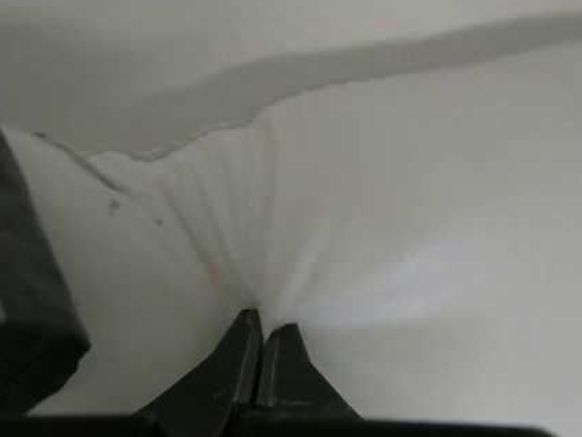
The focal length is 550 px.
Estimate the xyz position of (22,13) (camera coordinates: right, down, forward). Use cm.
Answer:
(-9.6, -7.3, 20.0)

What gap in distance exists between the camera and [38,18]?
0.200 m

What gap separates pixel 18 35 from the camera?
0.650 feet

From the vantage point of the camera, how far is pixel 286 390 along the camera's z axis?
0.089 metres

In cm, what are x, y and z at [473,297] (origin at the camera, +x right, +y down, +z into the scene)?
(6.4, 2.8, 19.1)

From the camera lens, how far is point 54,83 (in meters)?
0.195

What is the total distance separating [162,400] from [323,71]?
0.492ft

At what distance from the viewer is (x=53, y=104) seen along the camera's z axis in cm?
19.3

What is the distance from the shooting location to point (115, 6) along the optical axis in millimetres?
205

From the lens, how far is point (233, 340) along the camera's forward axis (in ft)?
0.389

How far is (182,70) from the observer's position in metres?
0.201

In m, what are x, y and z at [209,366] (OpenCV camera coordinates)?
(-0.015, 0.028, 0.101)

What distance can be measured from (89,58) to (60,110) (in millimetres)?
22

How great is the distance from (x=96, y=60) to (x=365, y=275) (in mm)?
122

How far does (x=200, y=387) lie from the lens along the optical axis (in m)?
0.090
